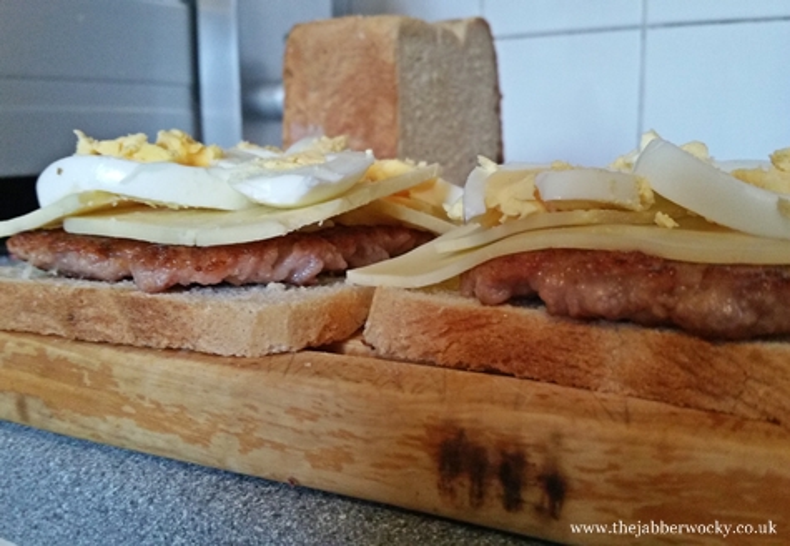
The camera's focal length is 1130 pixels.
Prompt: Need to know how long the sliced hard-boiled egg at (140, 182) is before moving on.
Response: 2.0 inches

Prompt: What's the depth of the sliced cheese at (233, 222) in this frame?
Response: 10.4 inches

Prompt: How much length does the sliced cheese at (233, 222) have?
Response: 3.4 inches

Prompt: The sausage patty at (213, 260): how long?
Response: 3.9 inches

